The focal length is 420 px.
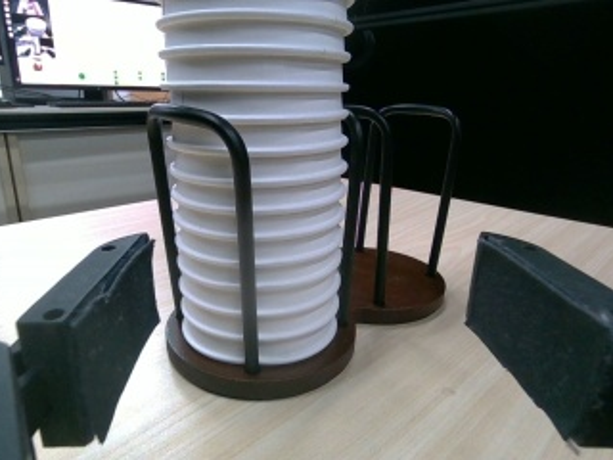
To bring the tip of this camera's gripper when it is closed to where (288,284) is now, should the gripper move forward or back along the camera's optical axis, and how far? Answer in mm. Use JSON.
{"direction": "forward", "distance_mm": 71}

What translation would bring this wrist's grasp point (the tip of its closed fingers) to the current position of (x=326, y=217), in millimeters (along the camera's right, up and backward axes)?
(8, 12, -78)

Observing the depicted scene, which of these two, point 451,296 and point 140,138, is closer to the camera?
point 451,296

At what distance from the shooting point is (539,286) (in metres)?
0.084

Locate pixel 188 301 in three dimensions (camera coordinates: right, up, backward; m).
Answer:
(-0.059, -0.036, -0.204)

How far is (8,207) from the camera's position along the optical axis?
122.4cm

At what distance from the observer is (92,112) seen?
3.735ft

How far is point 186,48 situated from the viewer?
0.512 ft

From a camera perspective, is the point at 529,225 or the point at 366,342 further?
the point at 529,225

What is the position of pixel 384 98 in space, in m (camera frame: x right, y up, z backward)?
(0.234, 0.401, -1.293)

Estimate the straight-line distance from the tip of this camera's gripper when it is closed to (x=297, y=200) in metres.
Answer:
0.066

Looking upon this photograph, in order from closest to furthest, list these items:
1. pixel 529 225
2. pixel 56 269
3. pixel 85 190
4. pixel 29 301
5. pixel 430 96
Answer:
pixel 29 301, pixel 56 269, pixel 529 225, pixel 430 96, pixel 85 190

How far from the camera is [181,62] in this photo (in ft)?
0.532

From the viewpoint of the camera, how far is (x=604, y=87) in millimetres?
819

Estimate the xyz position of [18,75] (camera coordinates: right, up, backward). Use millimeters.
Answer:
(-1031, 553, -1384)

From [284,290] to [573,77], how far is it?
91.2 centimetres

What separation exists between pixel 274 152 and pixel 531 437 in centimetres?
15.8

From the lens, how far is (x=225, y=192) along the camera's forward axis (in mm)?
171

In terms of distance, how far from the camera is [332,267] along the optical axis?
203 millimetres

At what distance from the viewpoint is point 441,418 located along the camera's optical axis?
18.6cm

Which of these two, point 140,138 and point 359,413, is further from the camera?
point 140,138

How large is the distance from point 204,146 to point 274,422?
0.121 metres

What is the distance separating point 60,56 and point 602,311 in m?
1.805

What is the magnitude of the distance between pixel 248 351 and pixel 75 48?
1.713 meters

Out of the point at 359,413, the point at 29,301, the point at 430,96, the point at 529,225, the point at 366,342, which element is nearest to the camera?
the point at 359,413

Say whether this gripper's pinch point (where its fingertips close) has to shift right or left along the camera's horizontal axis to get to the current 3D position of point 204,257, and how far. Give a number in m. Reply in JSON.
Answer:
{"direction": "left", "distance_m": 0.046}

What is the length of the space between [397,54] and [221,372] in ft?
4.005
